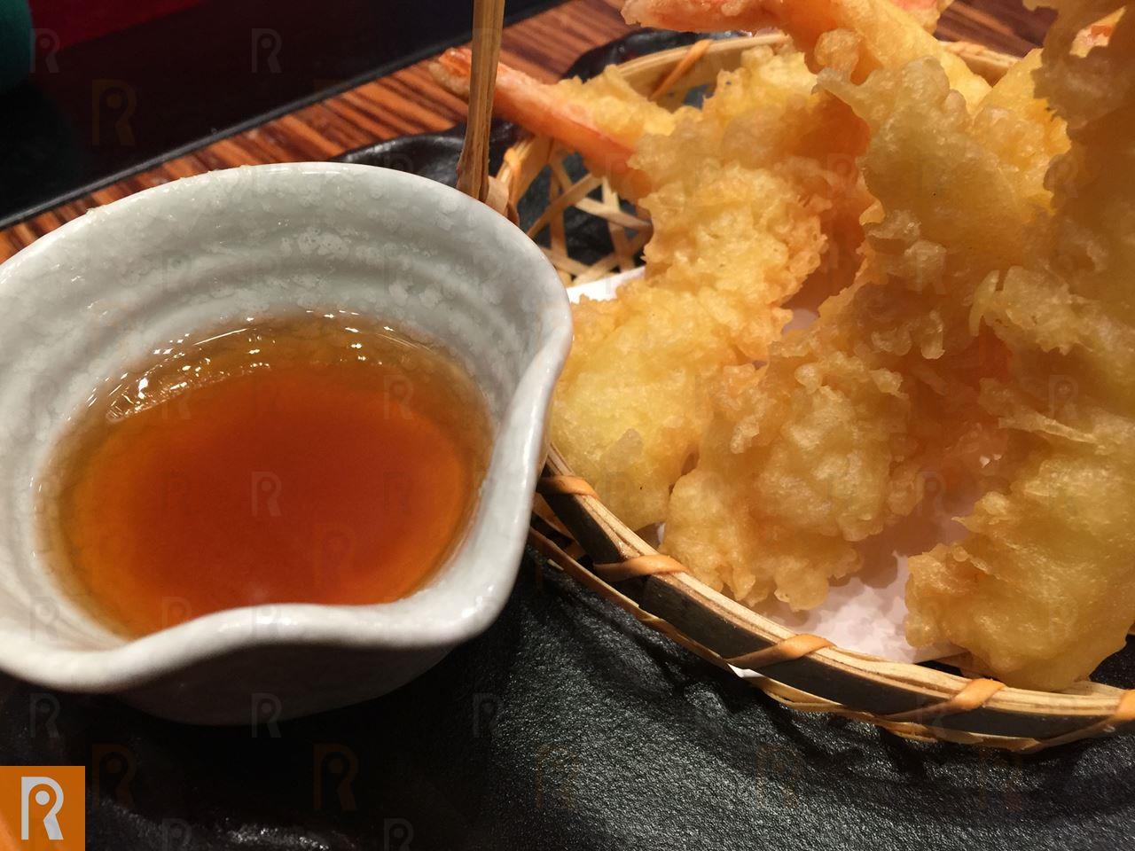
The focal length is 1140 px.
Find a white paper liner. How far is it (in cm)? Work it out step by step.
Pixel: (854, 595)
Opposite edges: (619, 275), (922, 659)
Size in pixels = √((922 - 619)² + (659 - 275)²) = 489 px
True size ≈ 8.3 cm
Distance from the camera = focal length × true size / size in pixels = 1140 × 8.3 / 489 = 19.3 cm
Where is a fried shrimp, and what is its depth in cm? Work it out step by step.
Pixel: (872, 347)
Opposite edges: (746, 602), (1032, 61)
Size in pixels = √((1032 - 746)² + (602 - 61)²) = 612 px
True size ≈ 9.8 cm
Distance from the camera = focal length × true size / size in pixels = 1140 × 9.8 / 612 = 18.3 cm
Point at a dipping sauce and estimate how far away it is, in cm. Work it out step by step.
Pixel: (266, 472)
Opposite edges: (51, 523), (487, 417)
Size in pixels = √((487 - 51)² + (523 - 417)²) = 449 px
True size ≈ 7.1 cm
Distance from the camera = focal length × true size / size in pixels = 1140 × 7.1 / 449 = 18.0 cm
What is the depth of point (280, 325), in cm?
19.6
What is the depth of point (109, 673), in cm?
12.9
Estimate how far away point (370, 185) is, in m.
0.183
